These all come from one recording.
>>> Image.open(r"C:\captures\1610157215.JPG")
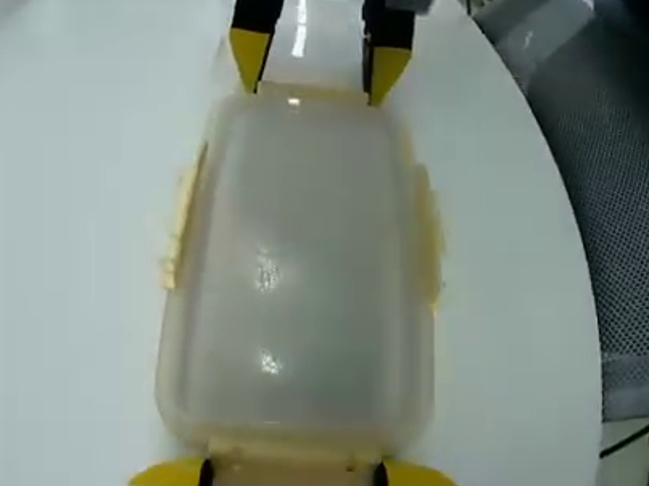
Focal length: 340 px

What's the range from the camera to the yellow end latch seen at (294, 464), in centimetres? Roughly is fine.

10

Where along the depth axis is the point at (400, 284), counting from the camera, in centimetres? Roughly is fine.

14

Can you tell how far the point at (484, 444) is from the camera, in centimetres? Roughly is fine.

12

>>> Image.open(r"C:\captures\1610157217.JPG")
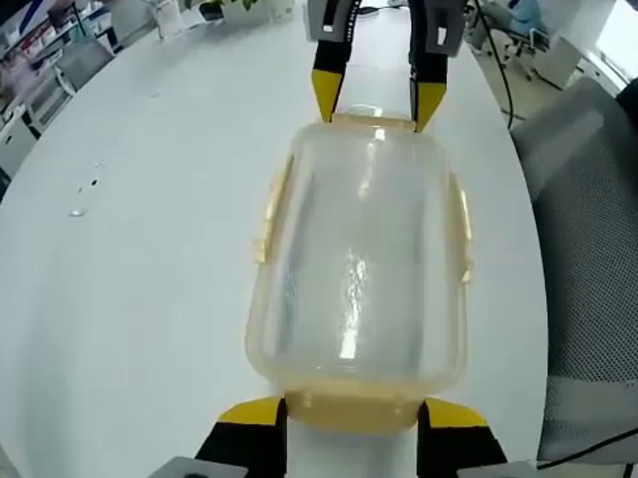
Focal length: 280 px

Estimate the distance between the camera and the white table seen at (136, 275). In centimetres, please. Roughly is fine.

24

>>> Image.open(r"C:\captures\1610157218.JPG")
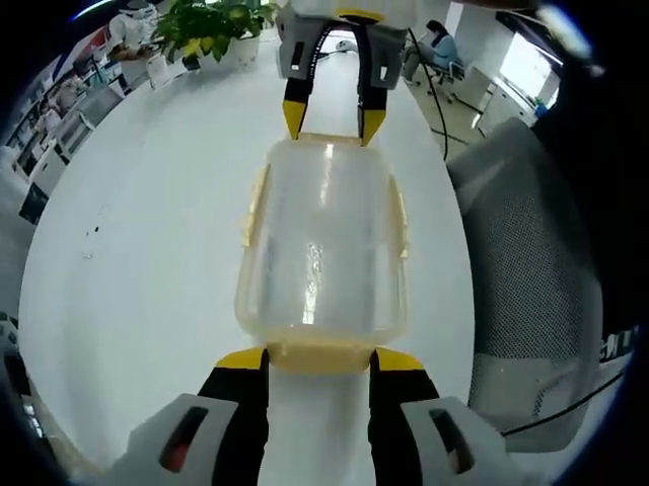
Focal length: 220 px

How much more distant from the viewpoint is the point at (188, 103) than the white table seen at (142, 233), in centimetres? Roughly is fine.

14

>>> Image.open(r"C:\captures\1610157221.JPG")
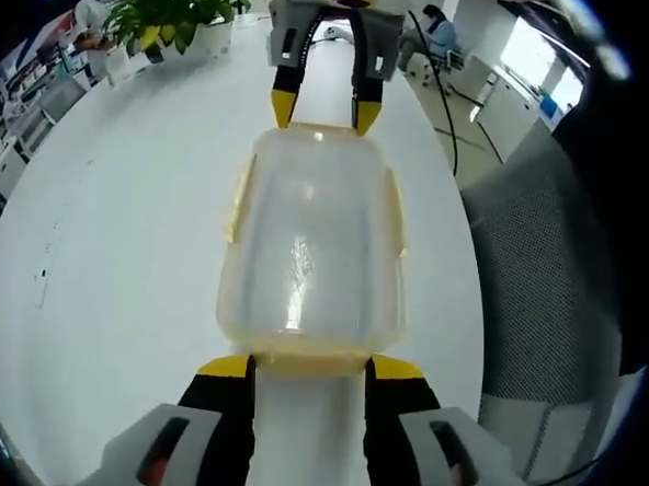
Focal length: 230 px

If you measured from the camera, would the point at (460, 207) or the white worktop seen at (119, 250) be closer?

white worktop seen at (119, 250)

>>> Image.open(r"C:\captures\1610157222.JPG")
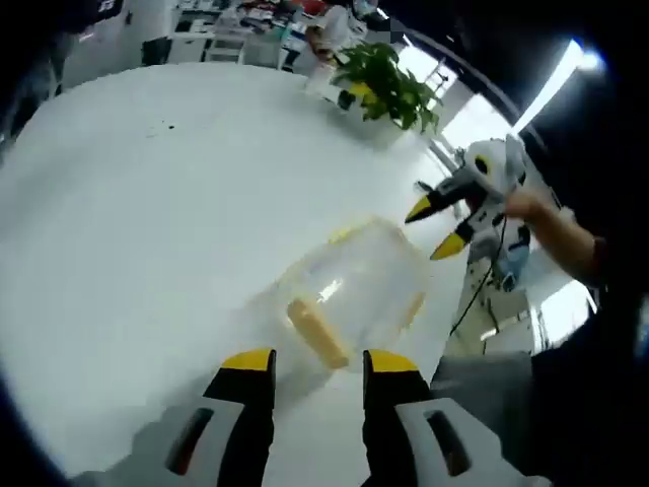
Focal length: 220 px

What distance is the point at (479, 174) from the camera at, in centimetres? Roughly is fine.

22

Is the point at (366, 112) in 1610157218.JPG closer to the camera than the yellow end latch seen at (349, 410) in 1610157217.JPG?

no

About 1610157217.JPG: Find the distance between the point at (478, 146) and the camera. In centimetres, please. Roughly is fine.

31

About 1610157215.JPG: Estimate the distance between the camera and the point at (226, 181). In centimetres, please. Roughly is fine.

15

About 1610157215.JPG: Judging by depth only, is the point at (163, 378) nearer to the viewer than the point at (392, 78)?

yes

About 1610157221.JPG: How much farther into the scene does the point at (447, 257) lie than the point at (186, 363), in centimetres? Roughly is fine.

8

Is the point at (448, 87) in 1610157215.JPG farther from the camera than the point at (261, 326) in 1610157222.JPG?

yes

